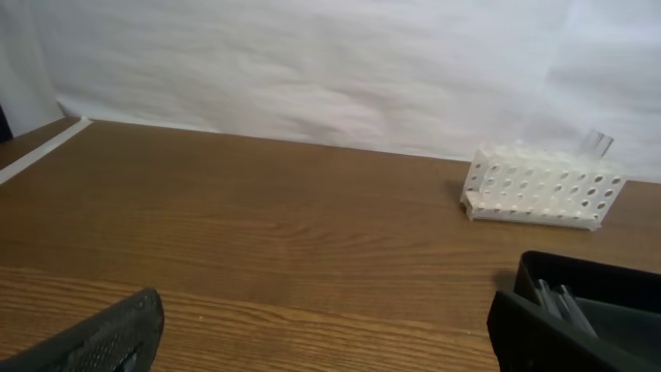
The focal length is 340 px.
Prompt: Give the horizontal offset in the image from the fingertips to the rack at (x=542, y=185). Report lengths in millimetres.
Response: The sideways correction needed to align the end effector with the rack at (x=542, y=185) is 264mm to the right.

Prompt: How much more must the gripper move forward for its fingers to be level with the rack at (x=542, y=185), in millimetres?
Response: Counting only the direction the gripper points, the rack at (x=542, y=185) is ahead of the jaw tips by 335mm.

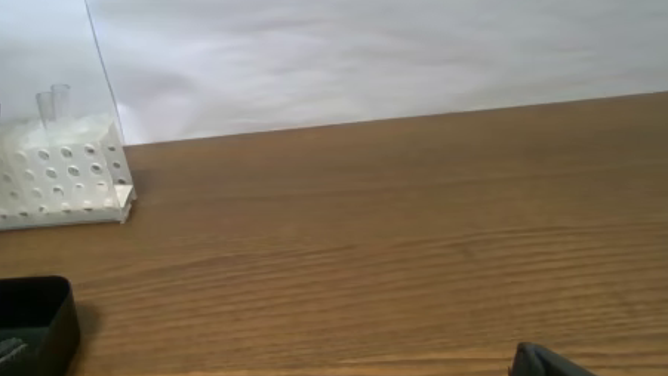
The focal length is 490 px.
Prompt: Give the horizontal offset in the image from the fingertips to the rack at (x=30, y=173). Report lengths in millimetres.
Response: The sideways correction needed to align the end effector with the rack at (x=30, y=173) is 233mm to the left.

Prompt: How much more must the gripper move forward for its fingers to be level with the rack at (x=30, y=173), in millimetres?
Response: Counting only the direction the gripper points, the rack at (x=30, y=173) is ahead of the jaw tips by 343mm.

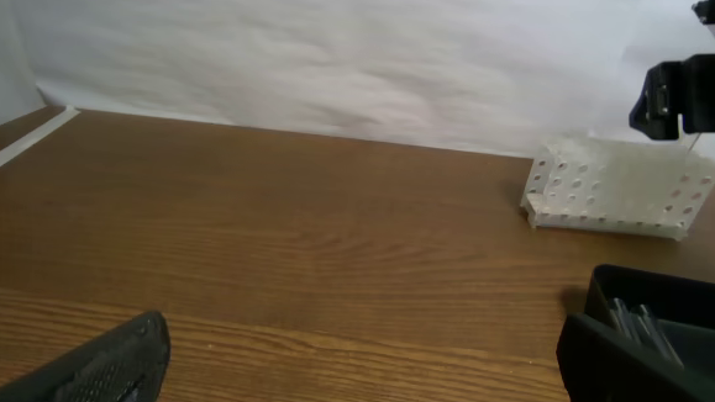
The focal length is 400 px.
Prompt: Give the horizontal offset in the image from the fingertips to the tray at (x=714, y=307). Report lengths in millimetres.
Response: The sideways correction needed to align the end effector with the tray at (x=714, y=307) is 282mm to the right.

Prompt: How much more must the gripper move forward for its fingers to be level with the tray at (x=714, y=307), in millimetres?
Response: Counting only the direction the gripper points, the tray at (x=714, y=307) is ahead of the jaw tips by 199mm.

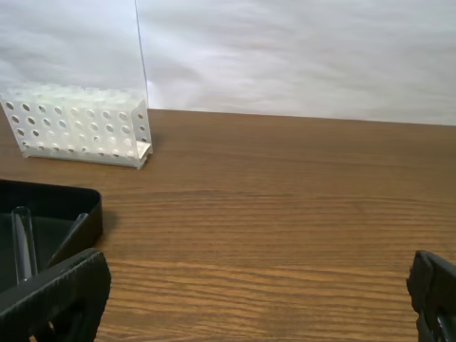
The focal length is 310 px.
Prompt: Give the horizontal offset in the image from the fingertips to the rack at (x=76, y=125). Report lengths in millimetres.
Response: The sideways correction needed to align the end effector with the rack at (x=76, y=125) is 261mm to the left.

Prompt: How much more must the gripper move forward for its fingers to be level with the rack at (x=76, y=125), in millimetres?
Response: Counting only the direction the gripper points, the rack at (x=76, y=125) is ahead of the jaw tips by 336mm.

